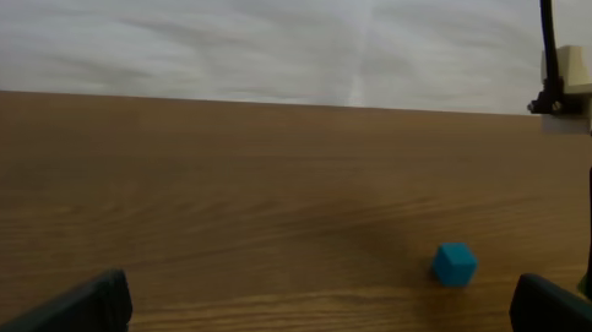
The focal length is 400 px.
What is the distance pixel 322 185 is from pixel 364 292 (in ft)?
0.509

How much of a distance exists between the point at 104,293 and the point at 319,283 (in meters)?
0.265

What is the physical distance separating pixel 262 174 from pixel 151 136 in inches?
6.19

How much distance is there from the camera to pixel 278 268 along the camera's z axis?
1.142 ft

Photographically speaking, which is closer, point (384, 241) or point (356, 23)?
point (384, 241)

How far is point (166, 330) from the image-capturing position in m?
0.287

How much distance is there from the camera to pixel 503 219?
17.78 inches

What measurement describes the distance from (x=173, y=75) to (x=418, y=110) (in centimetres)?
42.3

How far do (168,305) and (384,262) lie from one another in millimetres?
189

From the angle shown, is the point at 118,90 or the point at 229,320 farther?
the point at 118,90

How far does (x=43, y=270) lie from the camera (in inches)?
12.57

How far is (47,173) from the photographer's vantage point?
42.3cm

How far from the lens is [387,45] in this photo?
0.637m

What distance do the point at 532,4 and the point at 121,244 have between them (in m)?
0.710

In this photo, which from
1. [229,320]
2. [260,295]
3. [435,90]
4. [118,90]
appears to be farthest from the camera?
[435,90]

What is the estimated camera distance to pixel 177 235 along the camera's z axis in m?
0.368

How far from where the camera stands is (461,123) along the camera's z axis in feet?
2.269

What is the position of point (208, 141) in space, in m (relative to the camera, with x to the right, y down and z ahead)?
(-0.112, -0.032, 0.520)

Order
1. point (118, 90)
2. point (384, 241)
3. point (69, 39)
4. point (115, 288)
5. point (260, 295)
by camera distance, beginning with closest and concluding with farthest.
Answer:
point (115, 288), point (260, 295), point (384, 241), point (69, 39), point (118, 90)

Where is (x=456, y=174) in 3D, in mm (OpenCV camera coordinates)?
(219, 12, 529)

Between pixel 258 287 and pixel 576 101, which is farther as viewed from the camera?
pixel 258 287

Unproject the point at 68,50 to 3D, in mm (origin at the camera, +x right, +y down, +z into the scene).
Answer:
(-314, -159, 556)

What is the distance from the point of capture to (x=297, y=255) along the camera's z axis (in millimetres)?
365
